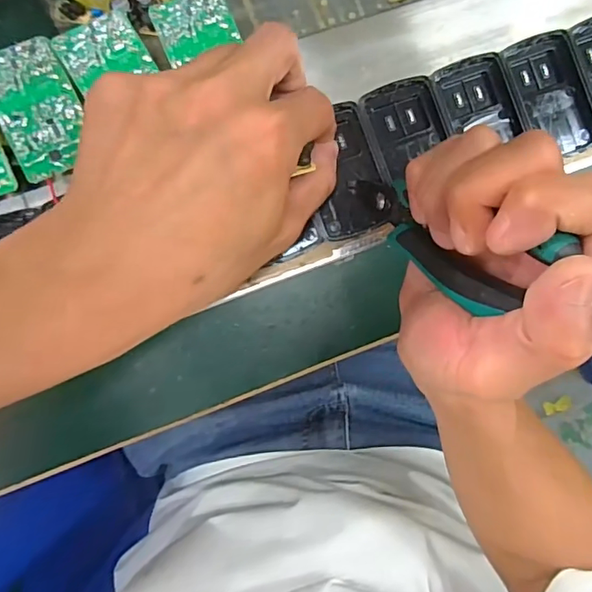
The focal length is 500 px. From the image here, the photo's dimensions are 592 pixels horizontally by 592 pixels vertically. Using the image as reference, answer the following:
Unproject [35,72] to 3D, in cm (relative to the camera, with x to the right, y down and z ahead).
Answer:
(-12.3, -11.0, 25.7)

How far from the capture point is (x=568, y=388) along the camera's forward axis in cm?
104.5

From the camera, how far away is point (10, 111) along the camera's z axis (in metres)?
0.260

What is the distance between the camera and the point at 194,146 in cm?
18.2

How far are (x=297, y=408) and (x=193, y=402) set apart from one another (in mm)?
167

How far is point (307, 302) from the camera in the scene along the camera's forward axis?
0.343m

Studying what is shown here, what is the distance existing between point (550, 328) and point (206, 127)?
135 mm

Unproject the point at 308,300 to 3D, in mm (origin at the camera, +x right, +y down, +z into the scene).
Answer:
(11, 1, 343)

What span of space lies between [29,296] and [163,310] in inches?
1.73

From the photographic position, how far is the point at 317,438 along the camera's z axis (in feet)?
1.594

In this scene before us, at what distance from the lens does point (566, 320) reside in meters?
0.143

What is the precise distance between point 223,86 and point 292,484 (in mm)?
344

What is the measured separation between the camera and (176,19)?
24.6cm

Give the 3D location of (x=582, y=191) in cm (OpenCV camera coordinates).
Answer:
(9.1, -3.3, 14.1)

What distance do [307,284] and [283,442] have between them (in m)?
0.207

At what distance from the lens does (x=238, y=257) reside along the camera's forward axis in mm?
205

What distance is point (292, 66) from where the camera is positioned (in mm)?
217
